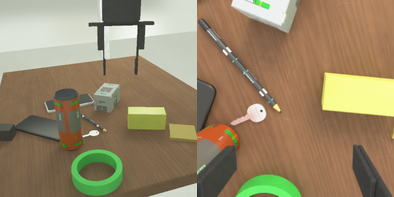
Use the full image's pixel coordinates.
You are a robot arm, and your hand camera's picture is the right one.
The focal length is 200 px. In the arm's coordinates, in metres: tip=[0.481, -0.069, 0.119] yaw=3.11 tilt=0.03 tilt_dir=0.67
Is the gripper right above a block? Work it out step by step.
Block: at (365, 95)
Where the gripper would land: (307, 101)
Error right in the picture ≈ 0.064 m
Error up in the picture ≈ 0.017 m
Picture right, in the arm's axes = (cos(yaw), sin(yaw)) = (cos(3.11), sin(3.11)) = (-1.000, 0.032)
Picture up, in the arm's axes = (-sin(yaw), cos(yaw)) = (-0.032, -1.000)
Move = error right × picture right + error up × picture up = 0.064 × (-1.000, 0.032) + 0.017 × (-0.032, -1.000) = (-0.065, -0.015) m
Goal = tip + move = (0.481, -0.069) + (-0.065, -0.015) = (0.416, -0.084) m
Distance to move = √((-0.065)² + (-0.015)²) = 0.067 m
Lined up (within 0.02 m)? 0.067 ≥ 0.02, so no
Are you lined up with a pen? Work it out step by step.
Pen: at (238, 63)
Where the gripper would land: (307, 101)
Error right in the picture ≈ -0.084 m
Error up in the picture ≈ 0.049 m
Picture right, in the arm's axes = (cos(yaw), sin(yaw)) = (cos(3.11), sin(3.11)) = (-1.000, 0.032)
Picture up, in the arm's axes = (-sin(yaw), cos(yaw)) = (-0.032, -1.000)
Move = error right × picture right + error up × picture up = -0.084 × (-1.000, 0.032) + 0.049 × (-0.032, -1.000) = (0.082, -0.052) m
Goal = tip + move = (0.481, -0.069) + (0.082, -0.052) = (0.563, -0.121) m
Distance to move = √(0.082² + (-0.052)²) = 0.097 m
Lined up (within 0.02 m)? 0.097 ≥ 0.02, so no
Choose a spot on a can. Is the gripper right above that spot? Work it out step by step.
Can: at (207, 147)
Where the gripper would land: (307, 101)
Error right in the picture ≈ -0.100 m
Error up in the picture ≈ -0.035 m
Picture right, in the arm's axes = (cos(yaw), sin(yaw)) = (cos(3.11), sin(3.11)) = (-1.000, 0.032)
Picture up, in the arm's axes = (-sin(yaw), cos(yaw)) = (-0.032, -1.000)
Move = error right × picture right + error up × picture up = -0.100 × (-1.000, 0.032) + (-0.035) × (-0.032, -1.000) = (0.101, 0.032) m
Goal = tip + move = (0.481, -0.069) + (0.101, 0.032) = (0.582, -0.037) m
Distance to move = √(0.101² + 0.032²) = 0.106 m
Lined up (within 0.02 m)? 0.106 ≥ 0.02, so no
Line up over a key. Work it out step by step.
Key: at (252, 114)
Where the gripper would land: (307, 101)
Error right in the picture ≈ -0.070 m
Error up in the picture ≈ -0.017 m
Picture right, in the arm's axes = (cos(yaw), sin(yaw)) = (cos(3.11), sin(3.11)) = (-1.000, 0.032)
Picture up, in the arm's axes = (-sin(yaw), cos(yaw)) = (-0.032, -1.000)
Move = error right × picture right + error up × picture up = -0.070 × (-1.000, 0.032) + (-0.017) × (-0.032, -1.000) = (0.071, 0.015) m
Goal = tip + move = (0.481, -0.069) + (0.071, 0.015) = (0.552, -0.054) m
Distance to move = √(0.071² + 0.015²) = 0.073 m
Already lined up (within 0.02 m)? 0.073 ≥ 0.02, so no
